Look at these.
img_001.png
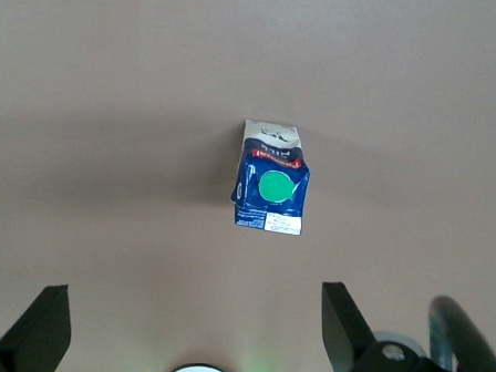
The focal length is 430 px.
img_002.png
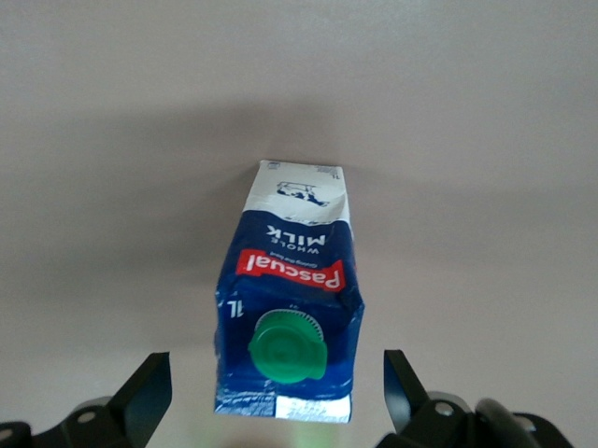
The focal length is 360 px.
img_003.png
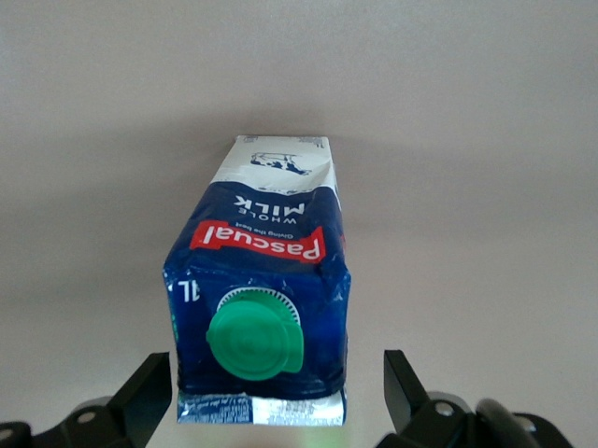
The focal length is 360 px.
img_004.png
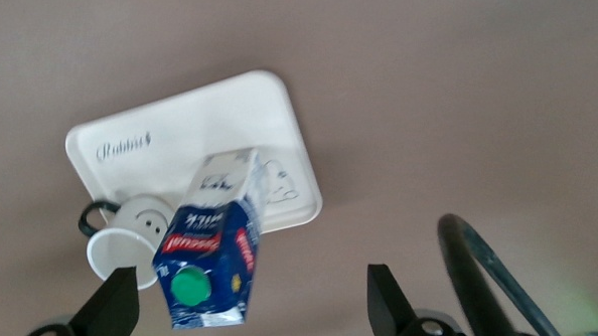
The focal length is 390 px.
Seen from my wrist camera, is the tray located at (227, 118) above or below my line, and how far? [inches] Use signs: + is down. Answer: -1.4
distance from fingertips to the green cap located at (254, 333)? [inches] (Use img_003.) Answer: 1.8
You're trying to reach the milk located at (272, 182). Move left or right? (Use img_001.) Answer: right
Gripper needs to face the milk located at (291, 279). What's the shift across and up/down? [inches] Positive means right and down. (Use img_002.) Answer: 0.2, -1.2
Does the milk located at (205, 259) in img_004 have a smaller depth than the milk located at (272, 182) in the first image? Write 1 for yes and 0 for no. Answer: 1
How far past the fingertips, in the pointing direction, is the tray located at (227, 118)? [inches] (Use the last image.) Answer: 13.2
